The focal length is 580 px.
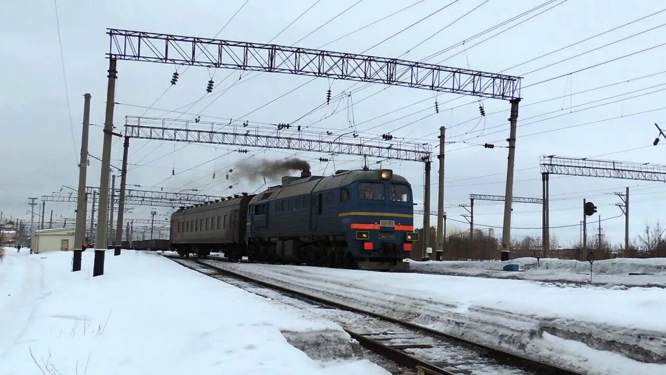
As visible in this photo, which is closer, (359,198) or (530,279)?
(530,279)

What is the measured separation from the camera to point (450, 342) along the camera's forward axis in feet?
29.1

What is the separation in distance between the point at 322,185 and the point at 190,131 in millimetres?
12965

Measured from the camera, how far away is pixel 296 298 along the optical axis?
1412cm

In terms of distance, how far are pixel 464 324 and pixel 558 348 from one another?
217 cm

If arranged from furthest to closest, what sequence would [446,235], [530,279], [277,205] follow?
1. [446,235]
2. [277,205]
3. [530,279]

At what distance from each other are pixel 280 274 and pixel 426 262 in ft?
29.4

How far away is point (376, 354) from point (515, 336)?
229 centimetres

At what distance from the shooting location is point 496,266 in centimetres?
2395

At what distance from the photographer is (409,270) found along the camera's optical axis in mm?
22656

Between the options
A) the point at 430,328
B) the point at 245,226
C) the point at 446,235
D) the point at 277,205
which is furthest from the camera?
the point at 446,235

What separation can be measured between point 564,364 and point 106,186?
1507cm

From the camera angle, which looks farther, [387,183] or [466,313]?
[387,183]

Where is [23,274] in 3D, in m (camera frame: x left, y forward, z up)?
(16.66, 31.03, -4.69)

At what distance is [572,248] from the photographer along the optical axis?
5353 cm

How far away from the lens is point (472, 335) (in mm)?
9508

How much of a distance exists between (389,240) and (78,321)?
12793 mm

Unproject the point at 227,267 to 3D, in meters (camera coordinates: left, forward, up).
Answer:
(4.67, 25.42, -3.55)

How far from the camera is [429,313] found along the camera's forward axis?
439 inches

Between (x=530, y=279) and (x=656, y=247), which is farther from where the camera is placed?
(x=656, y=247)

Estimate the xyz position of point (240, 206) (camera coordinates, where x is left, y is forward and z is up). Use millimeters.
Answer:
(5064, 31406, -1035)

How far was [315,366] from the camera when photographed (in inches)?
260

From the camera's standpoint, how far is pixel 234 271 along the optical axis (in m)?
23.8
